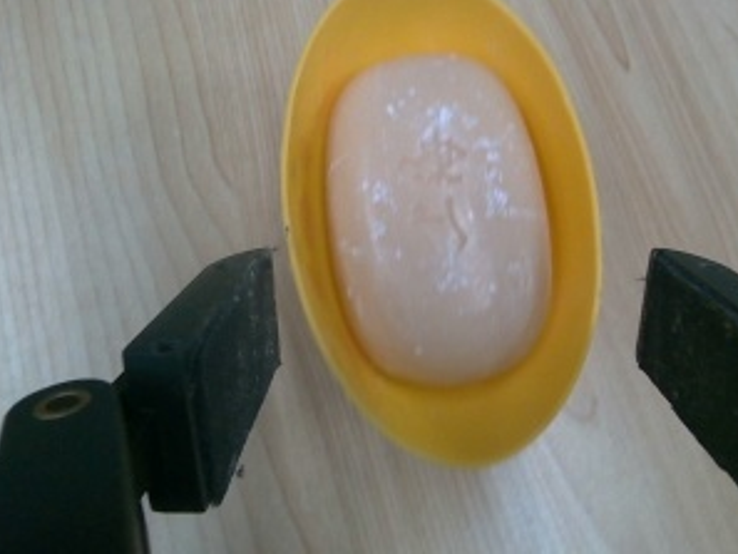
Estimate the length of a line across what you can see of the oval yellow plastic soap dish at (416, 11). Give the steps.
Real size ≈ 7.8 cm
Edges: (290, 241), (594, 190)
Size in the image = √((594 - 290)² + (241 - 190)²) = 308 px
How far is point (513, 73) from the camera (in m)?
0.15
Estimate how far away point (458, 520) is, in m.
0.17
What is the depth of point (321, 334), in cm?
12.7
